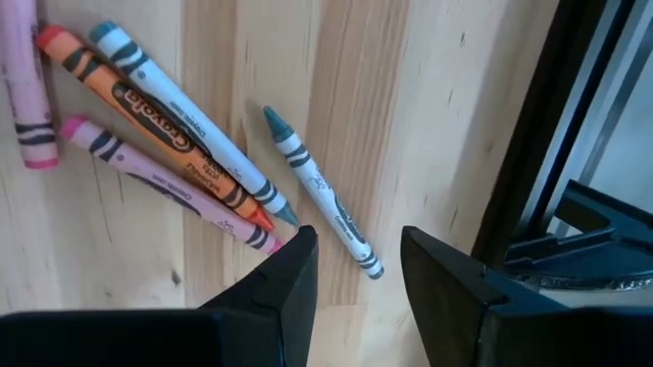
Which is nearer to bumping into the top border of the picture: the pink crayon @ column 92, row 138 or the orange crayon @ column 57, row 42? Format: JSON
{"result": "the orange crayon"}

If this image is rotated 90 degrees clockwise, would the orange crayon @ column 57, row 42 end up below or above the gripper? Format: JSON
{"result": "above"}

